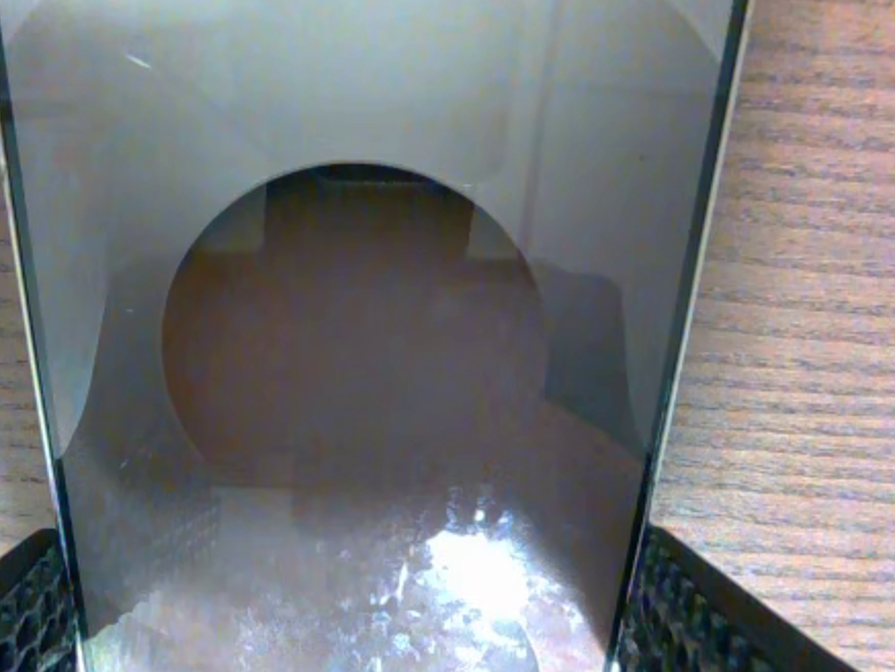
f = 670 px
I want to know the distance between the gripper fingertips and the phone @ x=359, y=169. 5.7 cm
